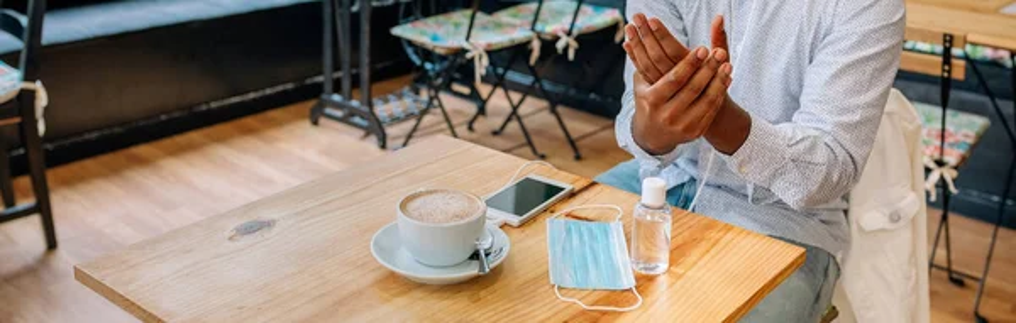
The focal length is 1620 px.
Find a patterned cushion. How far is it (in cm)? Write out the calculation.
Location: (456, 32)
Opposite edges: (392, 31), (532, 32)
Size in pixels = sqrt((532 - 392)^2 + (32 - 31)^2) = 140 px
Actual size: about 35.6 cm
Depth = focal length * actual size / size in pixels = 1620 * 35.6 / 140 = 411.9 cm
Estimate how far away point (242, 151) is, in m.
4.237
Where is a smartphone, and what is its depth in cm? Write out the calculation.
Location: (525, 198)
Opposite edges: (488, 212), (569, 185)
Size in pixels = sqrt((569 - 488)^2 + (212 - 185)^2) = 85 px
Actual size: about 11.1 cm
Depth = focal length * actual size / size in pixels = 1620 * 11.1 / 85 = 211.6 cm
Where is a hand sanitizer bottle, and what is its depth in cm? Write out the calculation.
Location: (652, 229)
Opposite edges: (649, 273), (654, 178)
Size in pixels = sqrt((654 - 649)^2 + (273 - 178)^2) = 95 px
Actual size: about 11.3 cm
Depth = focal length * actual size / size in pixels = 1620 * 11.3 / 95 = 192.7 cm
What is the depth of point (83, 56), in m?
4.024
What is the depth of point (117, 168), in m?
4.057
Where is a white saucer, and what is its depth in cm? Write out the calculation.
Location: (427, 273)
Opposite edges: (371, 252), (503, 259)
Size in pixels = sqrt((503 - 371)^2 + (259 - 252)^2) = 132 px
Actual size: about 15.5 cm
Depth = focal length * actual size / size in pixels = 1620 * 15.5 / 132 = 190.2 cm
